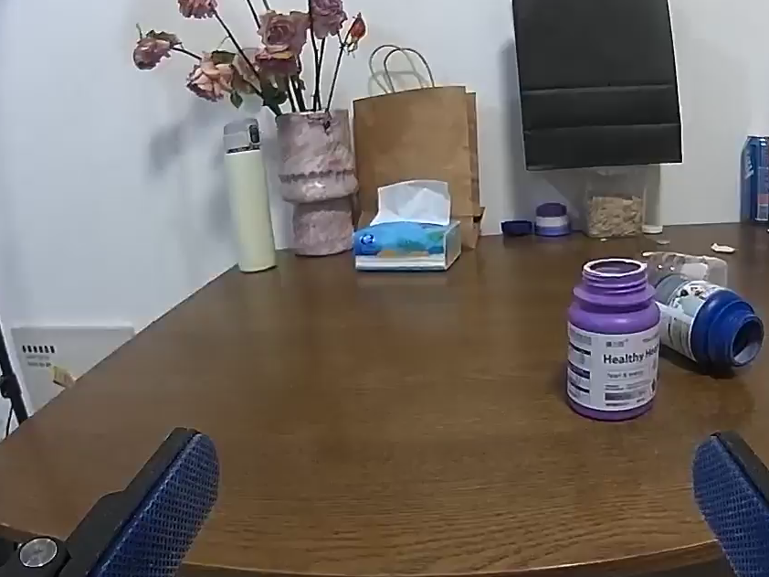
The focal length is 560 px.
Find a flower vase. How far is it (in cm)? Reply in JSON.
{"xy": [318, 164], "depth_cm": 88.2}
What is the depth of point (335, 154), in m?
0.89
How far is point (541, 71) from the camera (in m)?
0.84
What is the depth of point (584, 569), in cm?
23.9
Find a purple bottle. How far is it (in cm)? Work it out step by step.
Pixel: (612, 312)
Endpoints: (568, 338), (660, 340)
Apparent span = √((660 - 568)² + (340 - 338)²) = 92 px
Actual span ≈ 6.2 cm
Distance = focal length × actual span / apparent span = 560 × 6.2 / 92 = 37.7 cm
